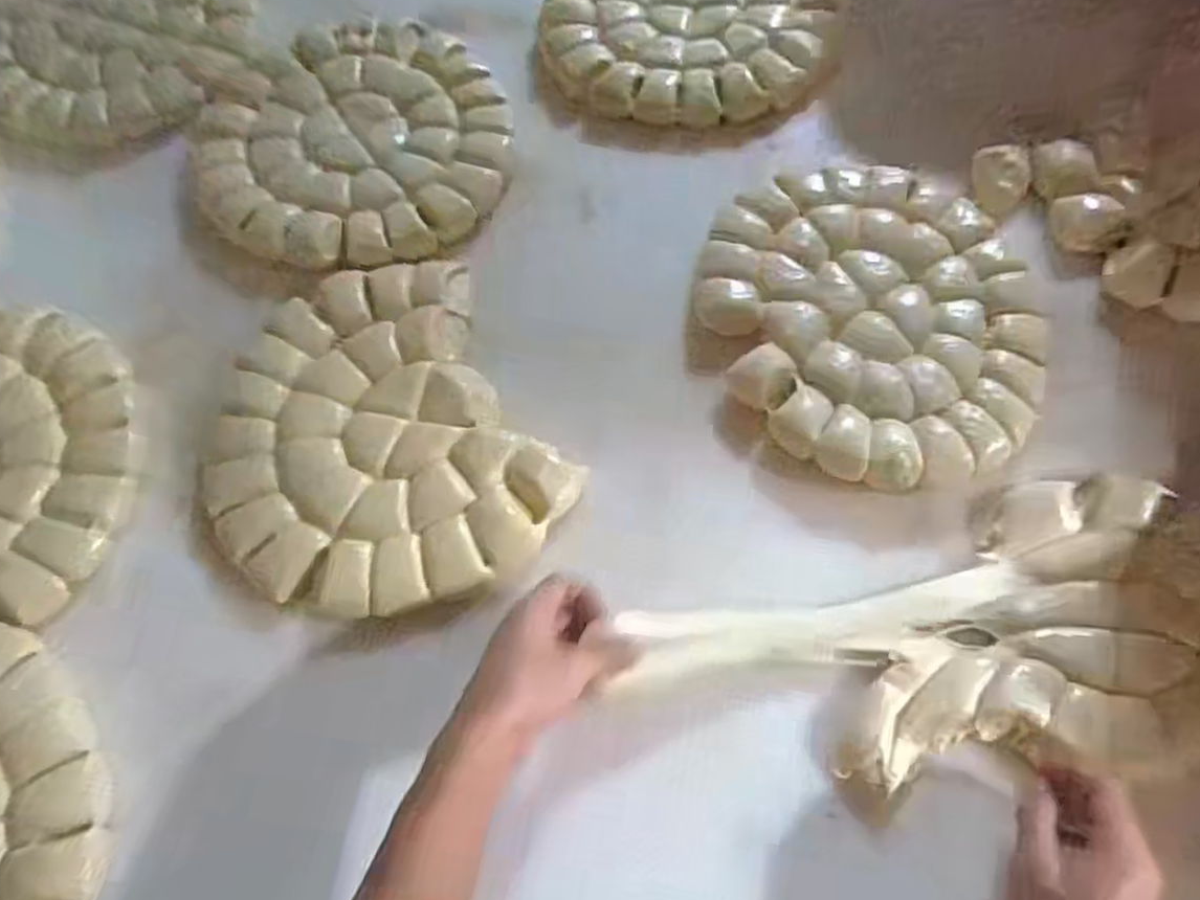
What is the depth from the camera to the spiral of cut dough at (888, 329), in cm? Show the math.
Opposite edges: (688, 320), (1045, 320)
Physical size parallel to the image plane ≈ 27.2 cm
Apparent size = 1045 - 688 = 357 px
Focal length ≈ 760 px
Distance from the camera = focal length × physical size / apparent size = 760 × 27.2 / 357 = 57.9 cm
